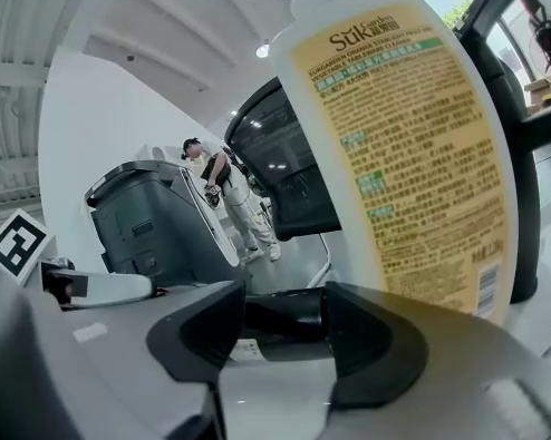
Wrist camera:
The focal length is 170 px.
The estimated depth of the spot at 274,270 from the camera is 153 cm.
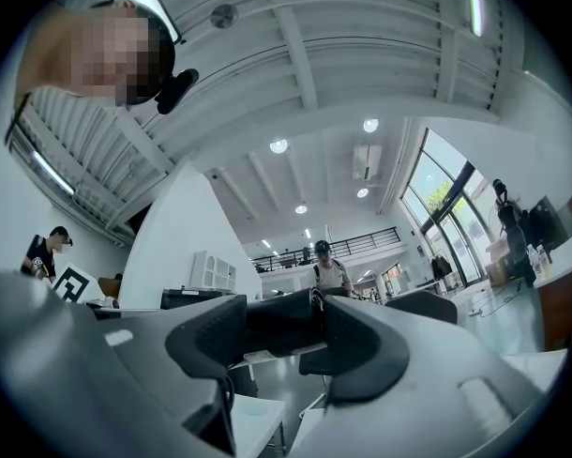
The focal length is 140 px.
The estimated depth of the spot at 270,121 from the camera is 120 cm.
